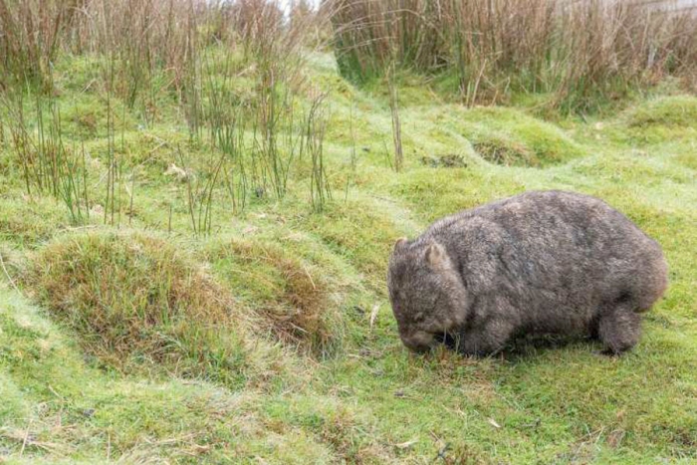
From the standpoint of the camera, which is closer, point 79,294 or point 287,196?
point 79,294

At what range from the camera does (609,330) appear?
489 cm

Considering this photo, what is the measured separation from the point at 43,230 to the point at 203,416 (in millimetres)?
1798

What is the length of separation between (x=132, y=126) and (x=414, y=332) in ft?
10.6

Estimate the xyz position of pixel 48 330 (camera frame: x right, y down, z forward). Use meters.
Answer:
(-1.33, 0.43, 4.07)

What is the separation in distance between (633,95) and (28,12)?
6502 mm

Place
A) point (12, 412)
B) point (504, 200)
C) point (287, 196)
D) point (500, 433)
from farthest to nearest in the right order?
point (287, 196) > point (504, 200) > point (500, 433) > point (12, 412)

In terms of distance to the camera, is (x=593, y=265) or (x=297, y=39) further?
(x=297, y=39)

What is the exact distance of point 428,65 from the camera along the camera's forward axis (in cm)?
1006

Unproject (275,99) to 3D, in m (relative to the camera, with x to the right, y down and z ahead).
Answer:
(-0.60, -1.10, 7.54)

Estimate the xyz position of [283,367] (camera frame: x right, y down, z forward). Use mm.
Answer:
(-312, 647, 4383)

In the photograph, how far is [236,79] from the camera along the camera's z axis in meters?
7.78

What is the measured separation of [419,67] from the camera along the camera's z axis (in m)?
10.1

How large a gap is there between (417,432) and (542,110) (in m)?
6.05

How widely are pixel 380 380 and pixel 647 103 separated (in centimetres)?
648

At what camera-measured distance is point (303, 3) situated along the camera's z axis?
9.59 m

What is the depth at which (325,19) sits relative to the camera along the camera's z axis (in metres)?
8.19

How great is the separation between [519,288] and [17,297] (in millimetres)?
2517

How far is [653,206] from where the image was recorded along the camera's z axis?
22.3 feet

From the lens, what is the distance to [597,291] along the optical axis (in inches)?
194

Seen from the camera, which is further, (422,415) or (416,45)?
(416,45)

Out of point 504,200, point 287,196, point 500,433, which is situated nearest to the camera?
point 500,433

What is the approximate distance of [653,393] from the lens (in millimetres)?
4496
